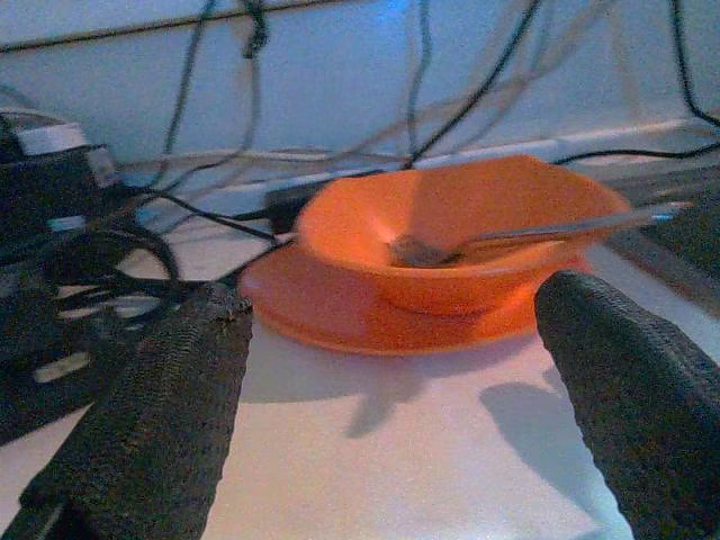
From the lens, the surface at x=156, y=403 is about 63 millimetres away.
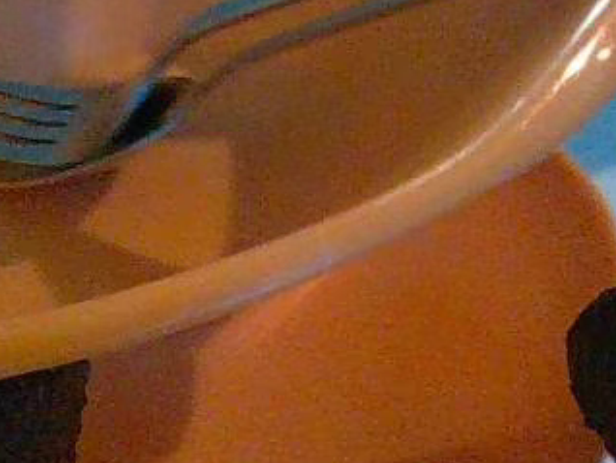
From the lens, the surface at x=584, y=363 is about 98 millimetres away.
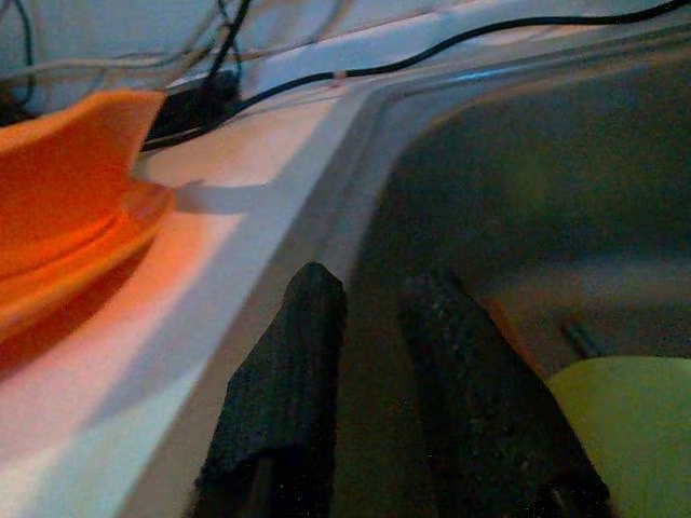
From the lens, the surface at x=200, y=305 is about 163 millimetres away.
